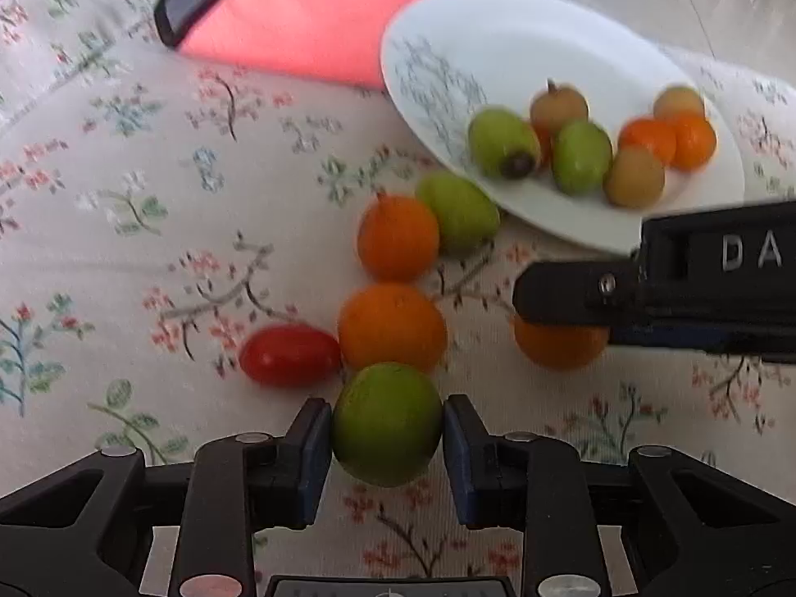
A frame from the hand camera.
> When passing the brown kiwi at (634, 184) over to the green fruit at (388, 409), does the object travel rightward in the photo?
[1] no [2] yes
1
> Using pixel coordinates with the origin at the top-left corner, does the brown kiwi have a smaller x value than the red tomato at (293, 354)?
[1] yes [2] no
2
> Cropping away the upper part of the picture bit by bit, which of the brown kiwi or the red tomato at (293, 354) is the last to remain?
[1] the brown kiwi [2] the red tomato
2
